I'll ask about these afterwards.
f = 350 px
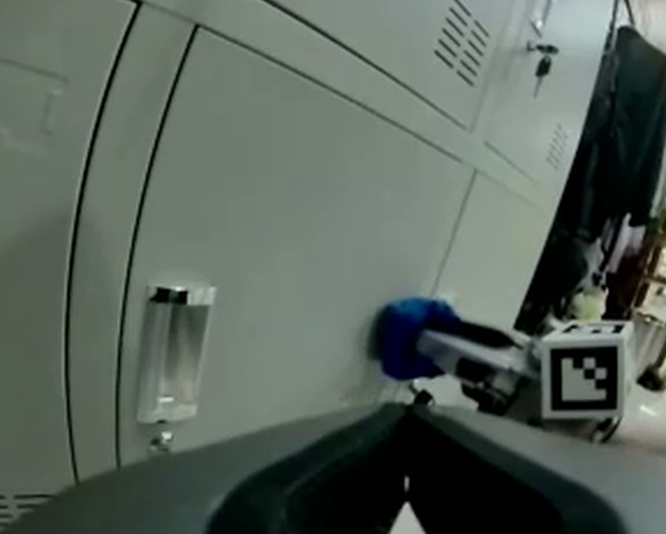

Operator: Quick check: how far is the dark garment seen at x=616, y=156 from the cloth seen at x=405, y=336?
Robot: Measured in 3D, the distance from the dark garment seen at x=616, y=156 to the cloth seen at x=405, y=336 is 1.066 m.
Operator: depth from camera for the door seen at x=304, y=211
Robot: The distance between the camera and the door seen at x=304, y=211 comes out to 0.244 m.
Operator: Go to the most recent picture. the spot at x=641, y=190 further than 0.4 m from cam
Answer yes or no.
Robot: Yes.
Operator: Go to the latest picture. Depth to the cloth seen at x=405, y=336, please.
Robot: The depth at the cloth seen at x=405, y=336 is 0.322 m.
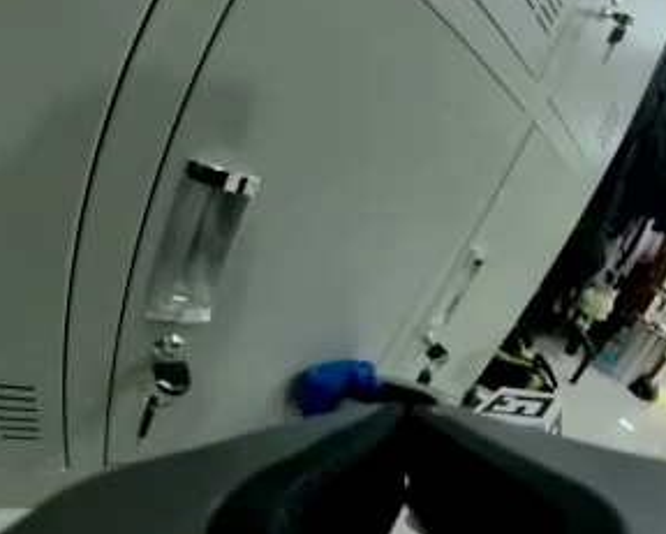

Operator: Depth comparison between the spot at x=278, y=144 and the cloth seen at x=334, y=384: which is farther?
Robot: In terms of distance to the camera, between the spot at x=278, y=144 and the cloth seen at x=334, y=384 the larger belongs to the cloth seen at x=334, y=384.
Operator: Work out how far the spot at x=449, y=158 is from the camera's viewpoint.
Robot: The spot at x=449, y=158 is at a depth of 0.267 m.
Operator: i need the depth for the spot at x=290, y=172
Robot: From the viewpoint of this photo, the spot at x=290, y=172 is 0.208 m away.
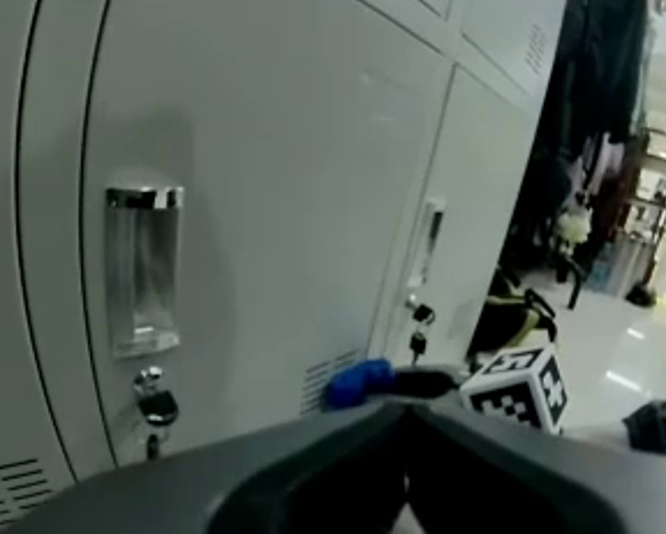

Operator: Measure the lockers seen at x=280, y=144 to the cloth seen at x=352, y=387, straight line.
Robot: The estimated distance from the cloth seen at x=352, y=387 to the lockers seen at x=280, y=144 is 0.250 m.
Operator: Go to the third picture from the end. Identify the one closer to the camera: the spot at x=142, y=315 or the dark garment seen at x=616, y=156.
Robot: Between the dark garment seen at x=616, y=156 and the spot at x=142, y=315, the nearer to the camera turns out to be the spot at x=142, y=315.
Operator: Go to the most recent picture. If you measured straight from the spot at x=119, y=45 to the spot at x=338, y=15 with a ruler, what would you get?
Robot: The Euclidean distance from the spot at x=119, y=45 to the spot at x=338, y=15 measures 0.141 m.
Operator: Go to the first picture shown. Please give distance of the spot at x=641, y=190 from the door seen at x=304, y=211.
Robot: The straight-line distance between the spot at x=641, y=190 and the door seen at x=304, y=211 is 1.335 m.
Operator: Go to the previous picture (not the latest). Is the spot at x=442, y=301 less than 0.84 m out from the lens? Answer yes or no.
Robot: Yes.
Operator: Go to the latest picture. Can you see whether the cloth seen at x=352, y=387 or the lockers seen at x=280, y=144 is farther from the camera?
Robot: Out of the cloth seen at x=352, y=387 and the lockers seen at x=280, y=144, the one further from the camera is the cloth.
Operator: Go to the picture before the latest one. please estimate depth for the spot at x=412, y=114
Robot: The spot at x=412, y=114 sits 0.226 m from the camera.
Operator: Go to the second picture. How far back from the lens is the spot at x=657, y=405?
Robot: The spot at x=657, y=405 sits 1.079 m from the camera.
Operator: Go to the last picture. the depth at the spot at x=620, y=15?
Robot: From where the picture was taken, the spot at x=620, y=15 is about 0.784 m away.
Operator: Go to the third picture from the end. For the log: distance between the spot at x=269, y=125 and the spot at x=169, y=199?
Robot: The actual distance between the spot at x=269, y=125 and the spot at x=169, y=199 is close to 0.073 m.
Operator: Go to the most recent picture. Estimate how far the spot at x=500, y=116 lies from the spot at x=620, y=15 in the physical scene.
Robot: From the spot at x=620, y=15 to the spot at x=500, y=116 it is 1.100 m.
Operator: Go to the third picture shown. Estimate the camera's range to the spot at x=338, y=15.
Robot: The z-distance from the camera to the spot at x=338, y=15 is 0.205 m.
